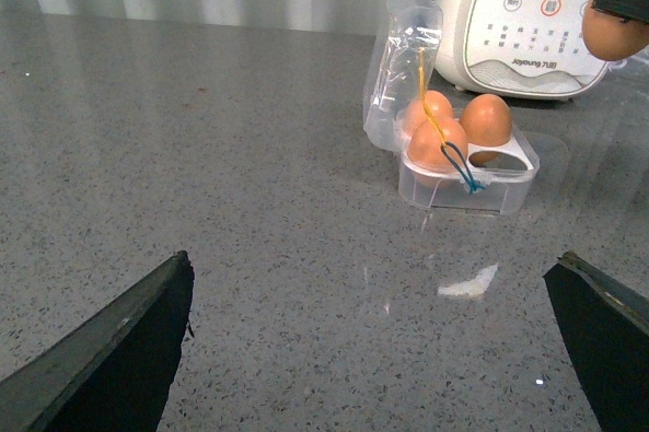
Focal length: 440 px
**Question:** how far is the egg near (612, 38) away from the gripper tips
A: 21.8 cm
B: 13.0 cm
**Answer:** A

